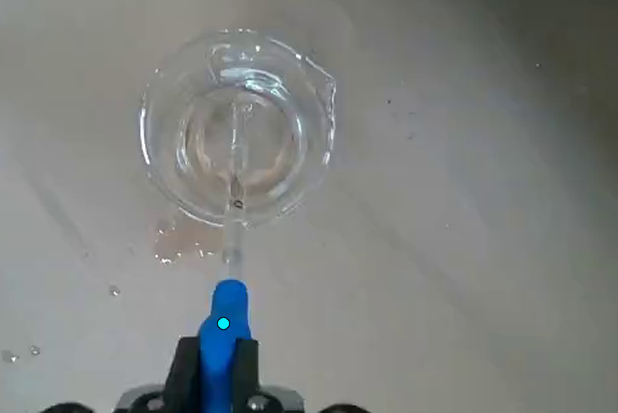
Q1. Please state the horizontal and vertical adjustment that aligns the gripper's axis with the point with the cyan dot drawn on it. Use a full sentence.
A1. The horizontal and vertical correction to target the point with the cyan dot drawn on it is 1 mm right and 13 mm up.

